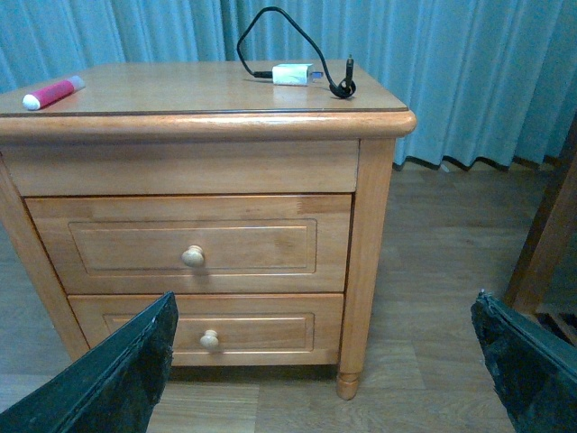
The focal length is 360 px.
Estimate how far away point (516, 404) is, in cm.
8.2
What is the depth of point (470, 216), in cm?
112.8
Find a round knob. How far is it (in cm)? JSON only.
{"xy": [193, 257], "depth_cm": 42.5}
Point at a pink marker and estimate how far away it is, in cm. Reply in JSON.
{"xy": [41, 98], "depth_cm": 36.5}
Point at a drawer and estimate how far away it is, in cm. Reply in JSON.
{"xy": [257, 244], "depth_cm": 43.6}
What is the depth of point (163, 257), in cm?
44.6
